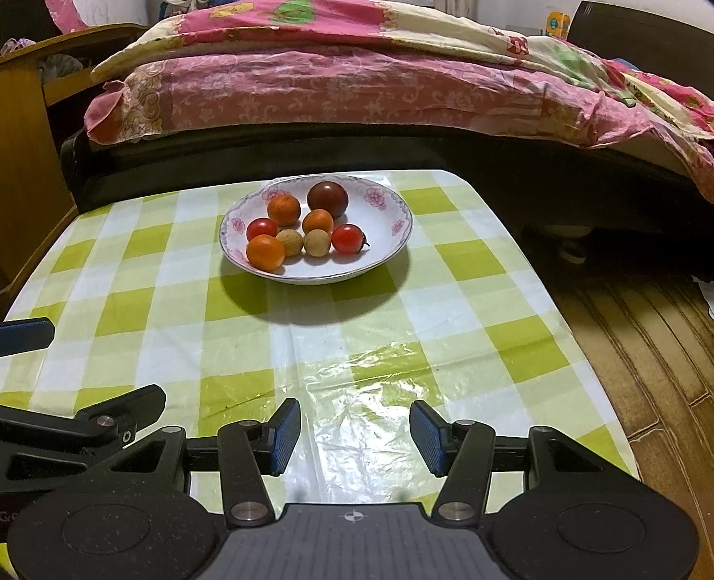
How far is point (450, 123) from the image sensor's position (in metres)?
0.432

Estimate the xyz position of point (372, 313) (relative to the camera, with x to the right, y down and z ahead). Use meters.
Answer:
(0.012, 0.018, 0.277)

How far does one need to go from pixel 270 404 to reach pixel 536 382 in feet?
0.612

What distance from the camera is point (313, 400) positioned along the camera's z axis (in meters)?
0.220

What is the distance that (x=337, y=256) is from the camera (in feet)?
1.043

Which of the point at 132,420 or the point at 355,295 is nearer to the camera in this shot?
the point at 132,420

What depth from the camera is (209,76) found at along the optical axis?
0.360 meters

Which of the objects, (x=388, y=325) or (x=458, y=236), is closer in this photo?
(x=388, y=325)

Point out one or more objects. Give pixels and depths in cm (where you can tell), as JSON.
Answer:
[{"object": "wooden cabinet", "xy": [11, 129]}, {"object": "green-checked cloth", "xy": [139, 310], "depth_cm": 27.1}, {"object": "dark purple-brown fruit", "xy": [327, 199], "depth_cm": 34.2}]

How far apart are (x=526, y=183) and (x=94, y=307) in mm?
599

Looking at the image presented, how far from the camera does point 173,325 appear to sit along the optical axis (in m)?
0.261

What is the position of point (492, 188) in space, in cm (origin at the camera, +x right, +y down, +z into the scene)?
(20.6, -15.8, 49.9)

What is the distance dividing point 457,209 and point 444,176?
0.074m

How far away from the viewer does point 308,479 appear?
179mm

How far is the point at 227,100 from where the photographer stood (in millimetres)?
373

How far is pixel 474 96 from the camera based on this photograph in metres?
0.414

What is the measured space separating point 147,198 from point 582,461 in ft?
1.636
